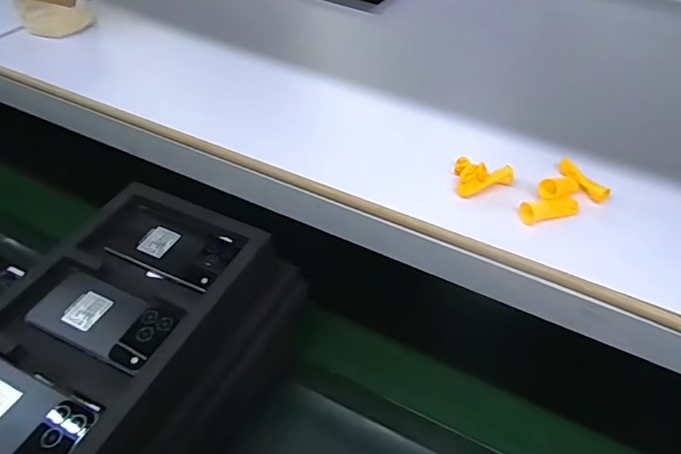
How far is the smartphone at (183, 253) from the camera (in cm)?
58.6
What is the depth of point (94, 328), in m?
0.509
